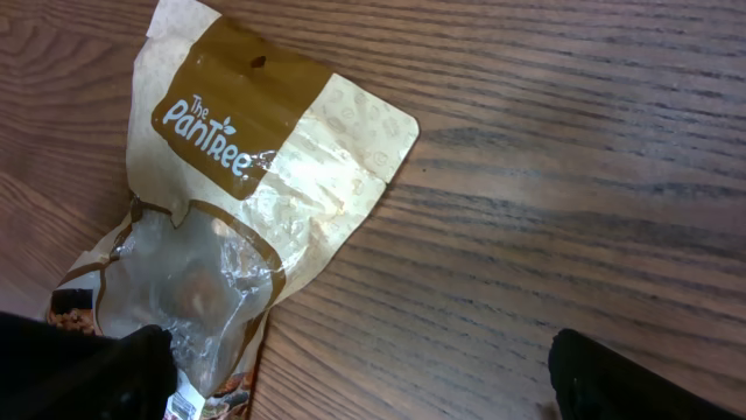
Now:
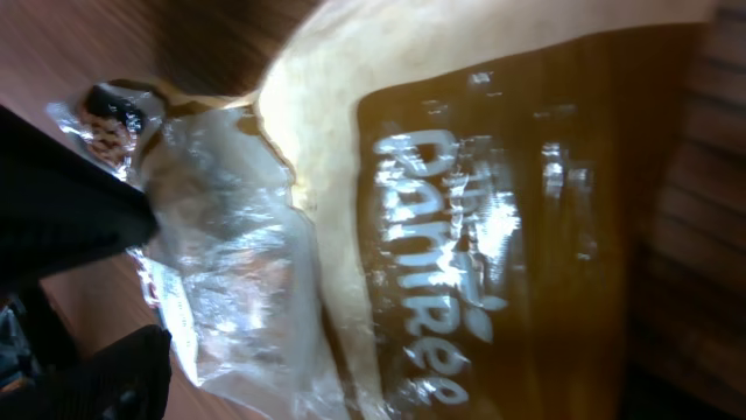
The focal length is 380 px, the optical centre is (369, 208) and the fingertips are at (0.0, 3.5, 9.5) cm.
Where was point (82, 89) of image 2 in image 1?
[47, 300]
